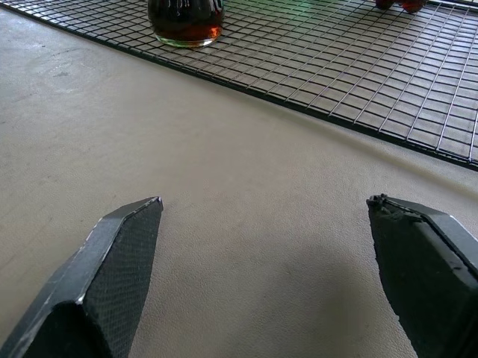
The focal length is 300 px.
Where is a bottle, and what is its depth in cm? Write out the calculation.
Position in the image: (181, 22)
Endpoints: (151, 23), (222, 23)
Size in pixels = 222 - 151 = 71 px
Physical size: about 4.9 cm
Depth = focal length * physical size / size in pixels = 300 * 4.9 / 71 = 20.7 cm
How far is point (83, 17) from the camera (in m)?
0.258
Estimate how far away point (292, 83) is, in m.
0.182
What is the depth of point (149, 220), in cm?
9.4
